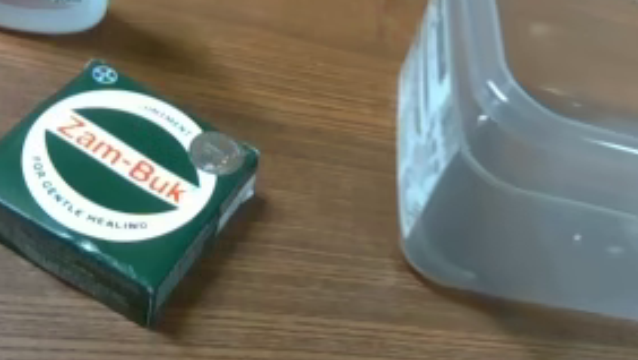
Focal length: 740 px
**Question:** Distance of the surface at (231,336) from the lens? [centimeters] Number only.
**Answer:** 23.6

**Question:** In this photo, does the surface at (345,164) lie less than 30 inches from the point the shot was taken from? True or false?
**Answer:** True

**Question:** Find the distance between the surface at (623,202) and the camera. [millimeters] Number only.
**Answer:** 213

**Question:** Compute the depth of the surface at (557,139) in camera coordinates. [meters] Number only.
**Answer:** 0.192

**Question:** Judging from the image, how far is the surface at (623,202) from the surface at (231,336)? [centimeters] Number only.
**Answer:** 12.8

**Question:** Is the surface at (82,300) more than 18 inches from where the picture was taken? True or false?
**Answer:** False

